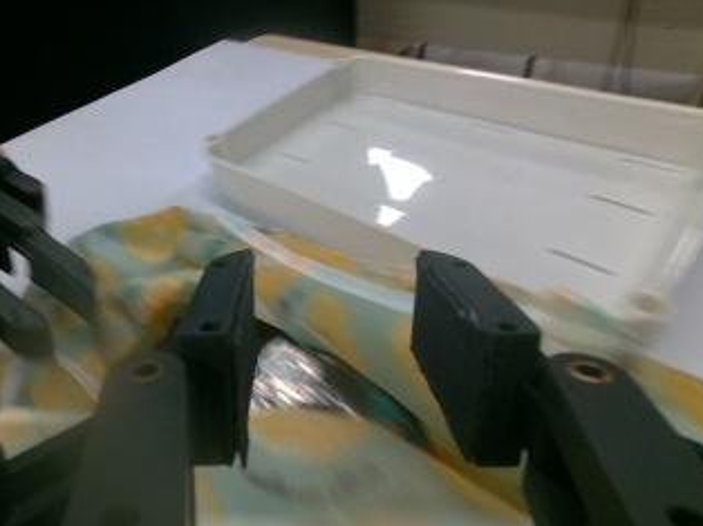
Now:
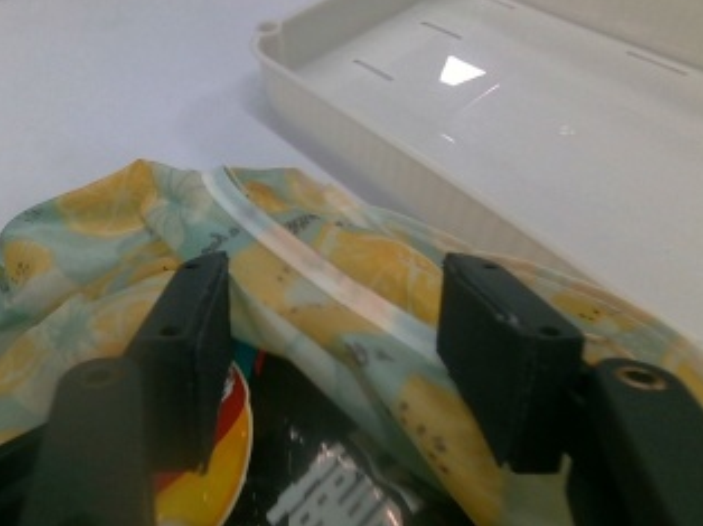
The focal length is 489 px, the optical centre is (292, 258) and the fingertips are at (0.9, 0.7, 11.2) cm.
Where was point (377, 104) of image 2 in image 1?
[303, 181]
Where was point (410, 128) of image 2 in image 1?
[329, 193]
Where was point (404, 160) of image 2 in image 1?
[333, 216]
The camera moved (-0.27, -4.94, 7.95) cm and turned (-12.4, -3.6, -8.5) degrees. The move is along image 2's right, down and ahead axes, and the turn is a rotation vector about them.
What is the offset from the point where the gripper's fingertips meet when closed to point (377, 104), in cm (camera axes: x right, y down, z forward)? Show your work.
Match in image 1: (303, 181)
Lens distortion: small
Corrected for the turn = (303, 181) rotated by (12.4, 3.6, 8.5) degrees = (356, 72)
Shift in y = 72 − 104 = -32 px
Pixels from centre = 72 − 258 = -186 px
Depth = (focal length × move down − pixels from centre × move ahead) ÷ shift = (489 × (-4.94) − (-186) × 7.95) ÷ (-32) = (-2415.66 − (-1478.7)) ÷ (-32) = -936.96 ÷ (-32) = 29.3 cm
Right of the camera = (x − centre x) × depth ÷ focal length = (377 − 292) × 29.3 ÷ 489 = 5.1 cm
Down from the camera = (y − centre y) × depth ÷ focal length = (104 − 258) × 29.3 ÷ 489 = -9.2 cm
From the fingertips = (right, down, depth) − fingertips = (5.1, -9.2, 29.3) − (0.9, 0.7, 11.2) = (4.2, -9.9, 18.1) cm
Would closing now pinch that exact spot? no
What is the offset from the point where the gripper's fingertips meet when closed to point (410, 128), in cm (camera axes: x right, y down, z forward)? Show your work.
Match in image 1: (329, 193)
Lens distortion: small
Corrected for the turn = (329, 193) rotated by (12.4, 3.6, 8.5) degrees = (381, 89)
Shift in y = 89 − 128 = -39 px
Pixels from centre = 89 − 258 = -169 px
Depth = (focal length × move down − pixels from centre × move ahead) ÷ shift = (489 × (-4.94) − (-169) × 7.95) ÷ (-39) = (-2415.66 − (-1343.55)) ÷ (-39) = -1072.11 ÷ (-39) = 27.5 cm
Right of the camera = (x − centre x) × depth ÷ focal length = (410 − 292) × 27.5 ÷ 489 = 6.6 cm
Down from the camera = (y − centre y) × depth ÷ focal length = (128 − 258) × 27.5 ÷ 489 = -7.3 cm
From the fingertips = (right, down, depth) − fingertips = (6.6, -7.3, 27.5) − (0.9, 0.7, 11.2) = (5.7, -8.0, 16.3) cm
Would closing now pinch that exact spot? no
